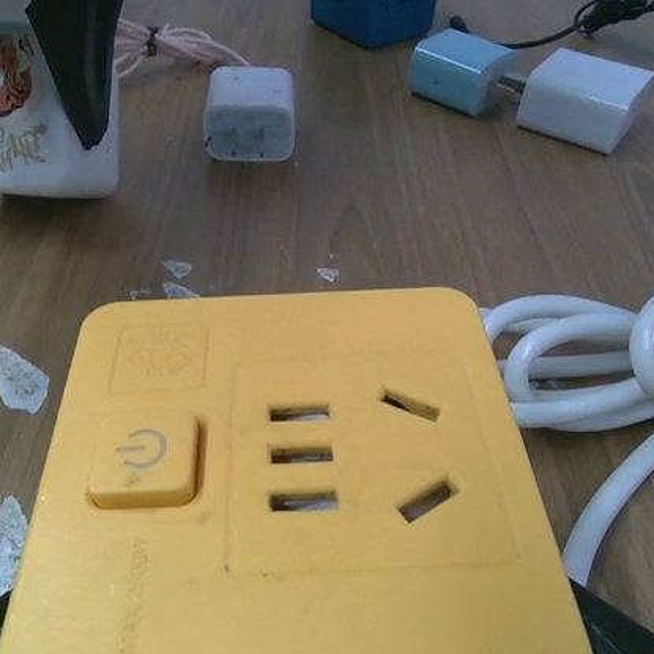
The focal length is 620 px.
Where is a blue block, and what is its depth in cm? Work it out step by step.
Location: (372, 24)
Opposite edges: (319, 24), (431, 24)
Size in pixels = 431 - 319 = 112 px
True size ≈ 7.3 cm
Depth = focal length × true size / size in pixels = 620 × 7.3 / 112 = 40.4 cm
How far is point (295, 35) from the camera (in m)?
0.401
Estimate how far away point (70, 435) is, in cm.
7.8
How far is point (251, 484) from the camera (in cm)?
7.3
